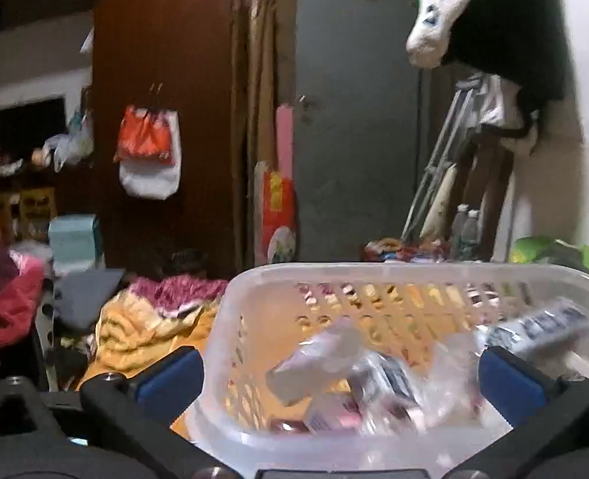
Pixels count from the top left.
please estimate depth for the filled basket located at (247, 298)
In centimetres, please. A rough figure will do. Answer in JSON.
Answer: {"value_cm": 28}
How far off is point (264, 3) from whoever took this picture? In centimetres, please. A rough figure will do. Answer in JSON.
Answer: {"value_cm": 238}
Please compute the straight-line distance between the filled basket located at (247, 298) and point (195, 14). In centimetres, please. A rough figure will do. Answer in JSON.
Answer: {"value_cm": 214}
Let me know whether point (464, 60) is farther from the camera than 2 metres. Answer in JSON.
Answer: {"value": false}
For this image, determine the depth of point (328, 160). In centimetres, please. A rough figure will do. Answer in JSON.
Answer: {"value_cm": 254}
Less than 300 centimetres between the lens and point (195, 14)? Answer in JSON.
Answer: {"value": true}
